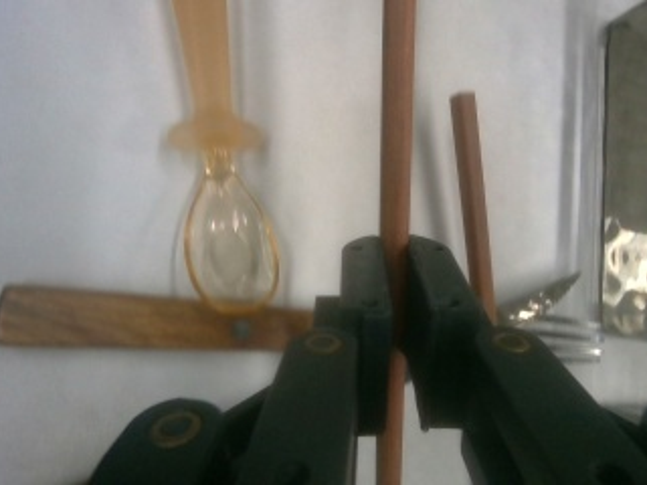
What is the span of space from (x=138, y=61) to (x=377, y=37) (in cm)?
8.3

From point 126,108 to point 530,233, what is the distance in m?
0.159

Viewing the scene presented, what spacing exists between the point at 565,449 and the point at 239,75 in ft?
0.454

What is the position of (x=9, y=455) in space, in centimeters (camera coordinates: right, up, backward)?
(-8.5, -5.8, -12.4)

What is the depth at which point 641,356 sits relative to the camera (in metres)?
0.198

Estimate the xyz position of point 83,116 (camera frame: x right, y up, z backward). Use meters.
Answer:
(-0.070, 0.037, -0.133)

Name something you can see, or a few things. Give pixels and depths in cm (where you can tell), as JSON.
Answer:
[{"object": "brown chopstick", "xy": [397, 122], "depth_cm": 8.0}, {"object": "clear amber spoon", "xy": [223, 233]}]

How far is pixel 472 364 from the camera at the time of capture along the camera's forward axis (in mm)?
66

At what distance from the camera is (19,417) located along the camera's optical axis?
12.5cm

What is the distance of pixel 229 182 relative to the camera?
144mm

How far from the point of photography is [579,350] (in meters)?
0.187

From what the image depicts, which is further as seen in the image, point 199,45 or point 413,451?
point 413,451

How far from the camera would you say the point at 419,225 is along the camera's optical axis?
0.542 feet

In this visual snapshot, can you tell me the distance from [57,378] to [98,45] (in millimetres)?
98

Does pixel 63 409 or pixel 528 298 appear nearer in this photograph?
pixel 63 409

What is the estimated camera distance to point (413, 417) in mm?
161

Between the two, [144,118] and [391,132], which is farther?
[144,118]

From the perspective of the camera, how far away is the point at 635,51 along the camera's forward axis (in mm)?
182
